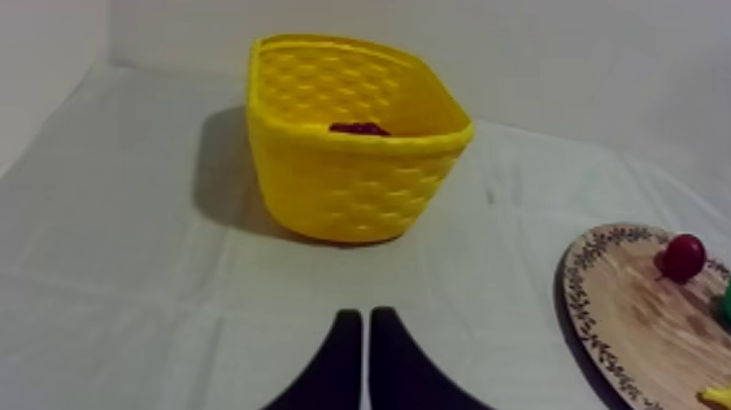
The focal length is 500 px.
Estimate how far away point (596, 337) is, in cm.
38.6
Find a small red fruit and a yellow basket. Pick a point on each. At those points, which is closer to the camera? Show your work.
Small red fruit: pixel (684, 256), depth ≈ 46.4 cm
Yellow basket: pixel (348, 184), depth ≈ 38.5 cm
Compare the depths: 38.5 < 46.4
Closer to the camera: yellow basket
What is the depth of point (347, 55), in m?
0.550
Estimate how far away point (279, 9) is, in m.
0.627
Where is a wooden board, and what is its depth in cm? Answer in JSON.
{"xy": [664, 350], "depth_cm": 39.3}
